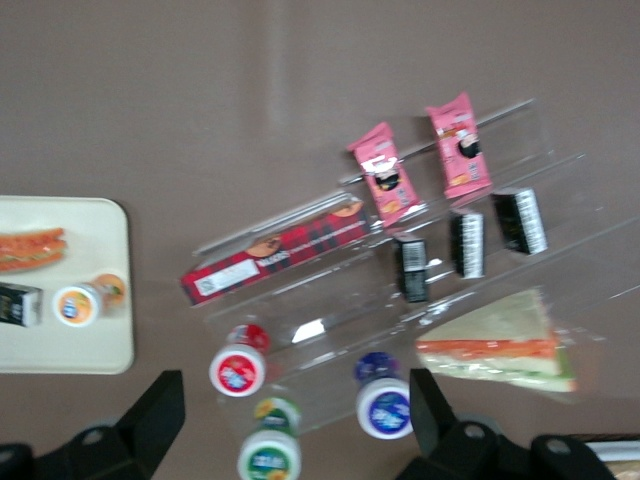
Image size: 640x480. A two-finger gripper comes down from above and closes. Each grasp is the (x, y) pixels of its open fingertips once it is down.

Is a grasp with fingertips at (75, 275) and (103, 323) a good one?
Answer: Yes

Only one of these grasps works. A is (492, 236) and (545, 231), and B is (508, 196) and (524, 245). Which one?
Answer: A

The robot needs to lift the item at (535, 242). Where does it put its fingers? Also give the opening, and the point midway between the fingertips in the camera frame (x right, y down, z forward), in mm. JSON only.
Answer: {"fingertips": [[491, 229], [541, 212]], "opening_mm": 63, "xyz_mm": [228, -23, 454]}

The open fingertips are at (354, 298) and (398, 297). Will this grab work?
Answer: No

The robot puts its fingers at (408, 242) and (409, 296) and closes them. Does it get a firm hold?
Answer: No

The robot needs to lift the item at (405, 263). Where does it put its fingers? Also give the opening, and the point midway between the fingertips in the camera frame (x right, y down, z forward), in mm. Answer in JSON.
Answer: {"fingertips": [[387, 268], [428, 263]], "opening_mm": 49, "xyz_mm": [100, 30, 459]}

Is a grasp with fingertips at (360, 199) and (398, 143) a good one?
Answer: No

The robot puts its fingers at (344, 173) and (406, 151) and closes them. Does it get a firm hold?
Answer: Yes

